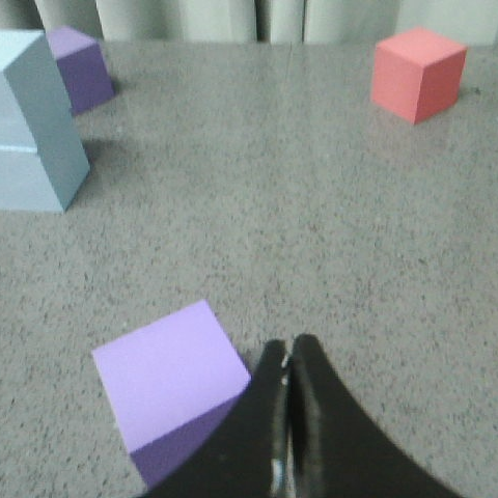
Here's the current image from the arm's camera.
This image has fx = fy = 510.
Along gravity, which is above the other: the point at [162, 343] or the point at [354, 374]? point at [162, 343]
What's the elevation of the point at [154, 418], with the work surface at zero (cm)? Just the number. 5.9
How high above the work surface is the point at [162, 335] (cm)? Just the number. 6.0
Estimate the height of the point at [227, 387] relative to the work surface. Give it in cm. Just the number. 5.9
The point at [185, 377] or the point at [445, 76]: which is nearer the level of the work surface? point at [445, 76]
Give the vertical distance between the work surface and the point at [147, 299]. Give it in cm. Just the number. 0.0
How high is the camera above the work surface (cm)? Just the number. 27.6
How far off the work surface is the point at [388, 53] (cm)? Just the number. 5.7
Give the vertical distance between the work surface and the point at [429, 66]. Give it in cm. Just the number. 5.7
